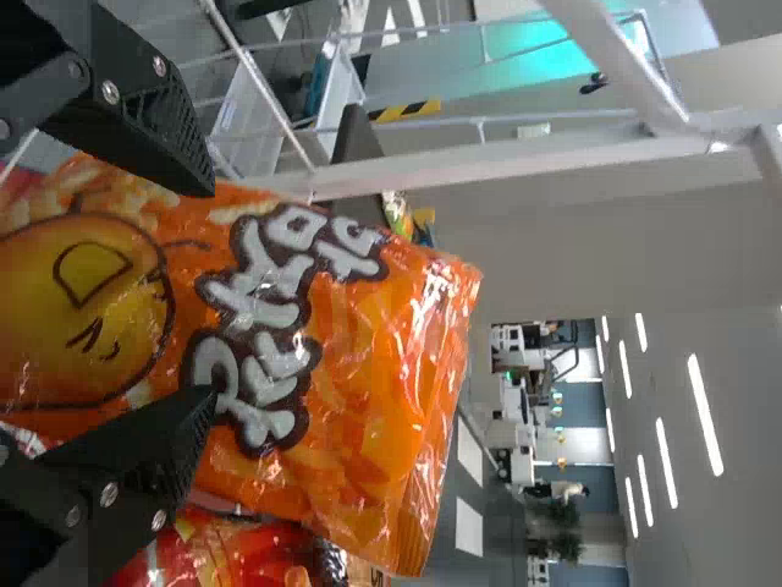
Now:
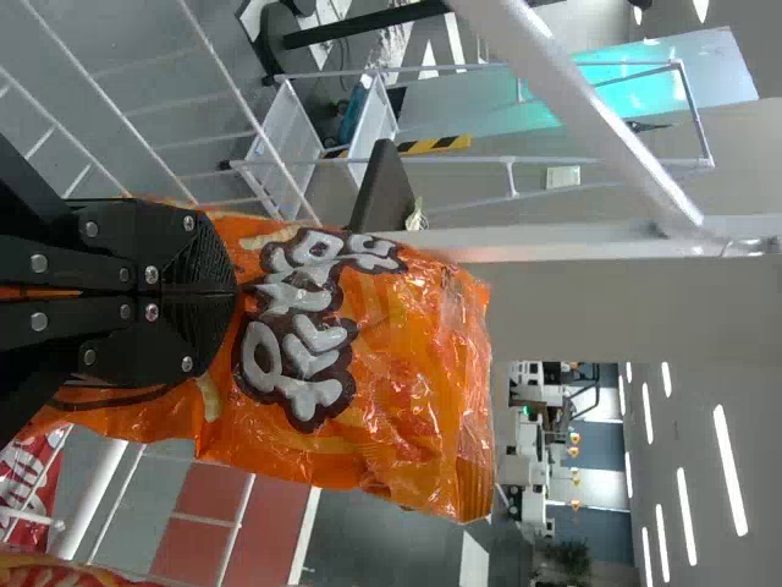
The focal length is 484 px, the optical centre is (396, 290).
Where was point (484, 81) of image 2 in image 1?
[448, 43]
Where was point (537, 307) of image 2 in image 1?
[515, 268]
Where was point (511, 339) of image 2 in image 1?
[492, 302]
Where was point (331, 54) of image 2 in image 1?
[290, 24]
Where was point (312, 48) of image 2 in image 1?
[269, 17]
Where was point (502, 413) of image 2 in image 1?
[486, 380]
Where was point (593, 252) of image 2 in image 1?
[583, 159]
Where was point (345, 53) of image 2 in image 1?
[304, 22]
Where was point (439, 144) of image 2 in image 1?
[408, 110]
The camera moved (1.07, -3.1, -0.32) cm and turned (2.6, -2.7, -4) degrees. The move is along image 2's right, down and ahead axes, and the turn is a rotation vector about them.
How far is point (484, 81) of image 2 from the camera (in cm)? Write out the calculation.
In image 1: (448, 43)
Lens distortion: small
With the camera's turn undone = (448, 43) rotated by (-2.6, 2.7, 4) degrees = (486, 73)
Disparity in y = 73 - 81 = -8 px, too small to triangulate
Depth ~ 230.4 cm
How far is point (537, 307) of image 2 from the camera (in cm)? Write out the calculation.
In image 1: (515, 268)
Lens distortion: small
With the camera's turn undone = (515, 268) rotated by (-2.6, 2.7, 4) degrees = (540, 299)
Disparity in y = 299 - 307 = -8 px, too small to triangulate
Depth ~ 191.4 cm
